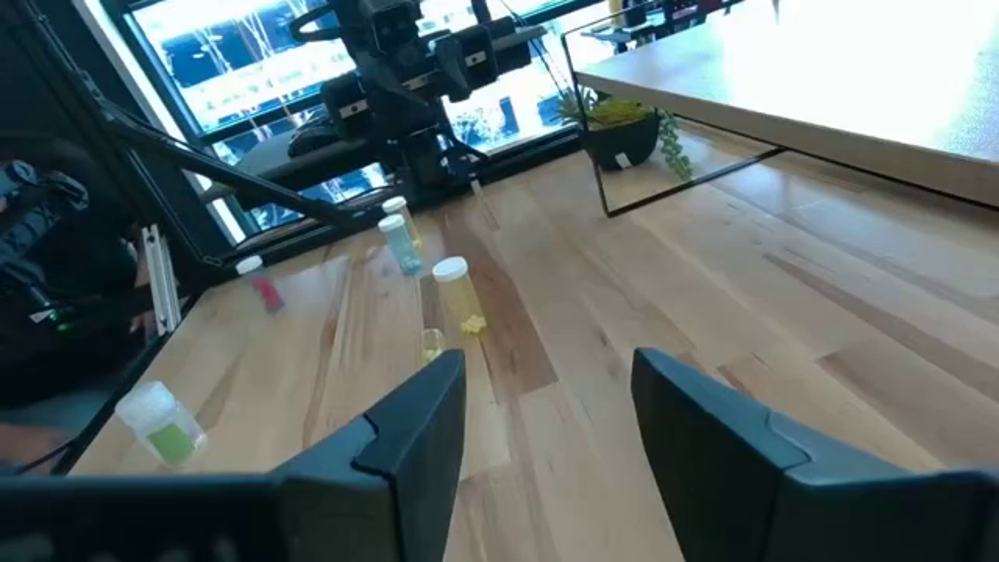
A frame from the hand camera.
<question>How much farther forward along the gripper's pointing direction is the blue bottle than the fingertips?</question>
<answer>Around 16.5 in.</answer>
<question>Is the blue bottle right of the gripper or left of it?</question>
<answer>Left.</answer>
